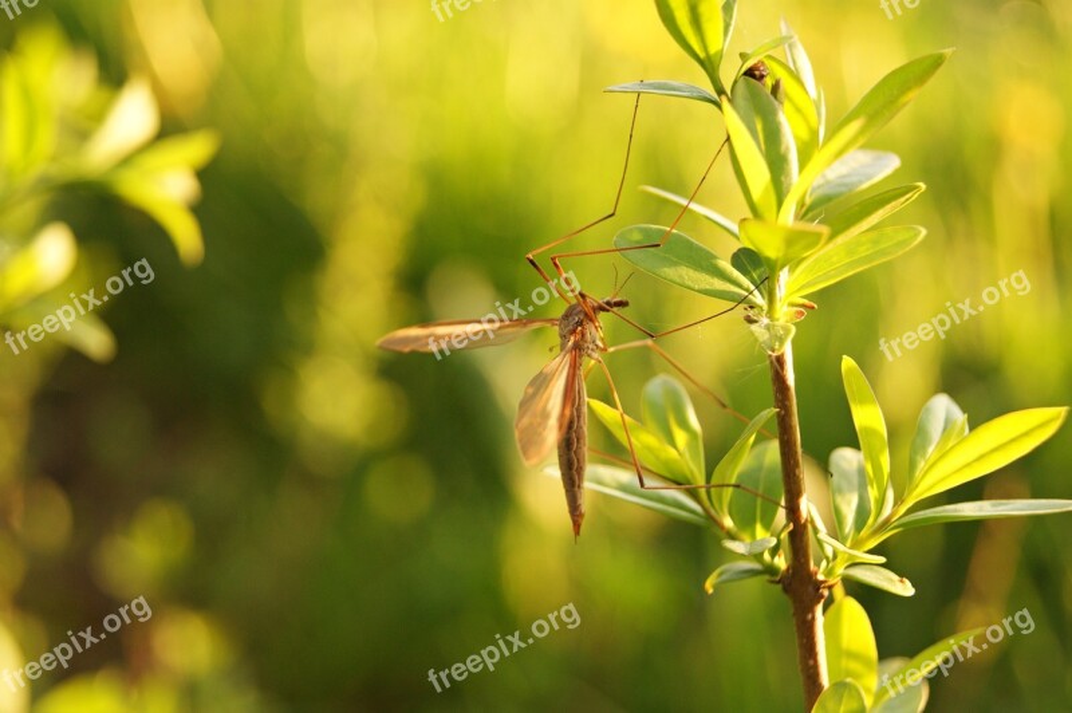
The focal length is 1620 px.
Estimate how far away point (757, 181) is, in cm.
12.4
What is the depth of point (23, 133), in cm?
19.8
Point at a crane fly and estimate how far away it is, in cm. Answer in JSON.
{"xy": [566, 369], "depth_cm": 17.2}
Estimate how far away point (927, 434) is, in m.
0.137
